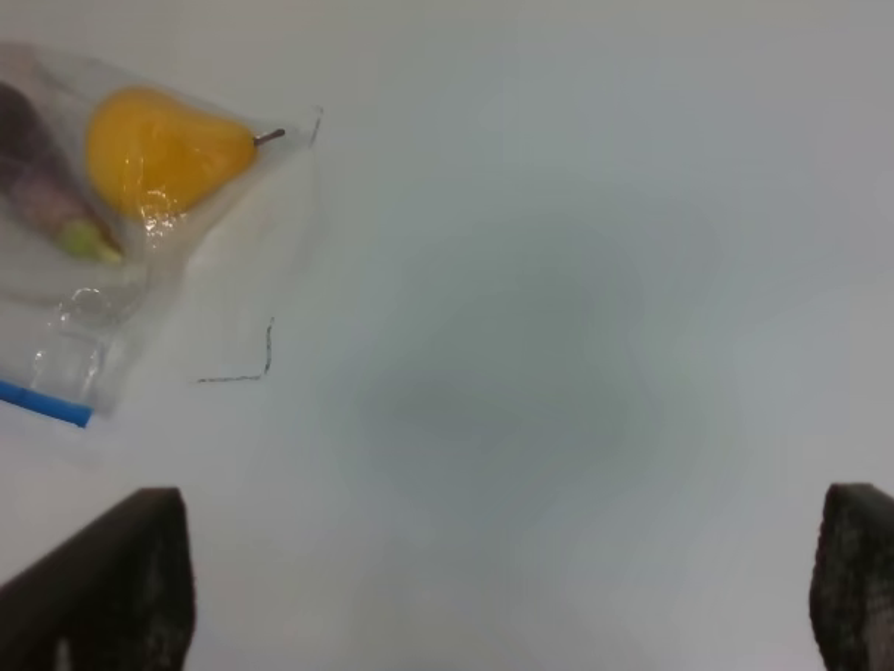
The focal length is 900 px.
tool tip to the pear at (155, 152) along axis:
0.401 metres
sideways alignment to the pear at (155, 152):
0.166 metres left
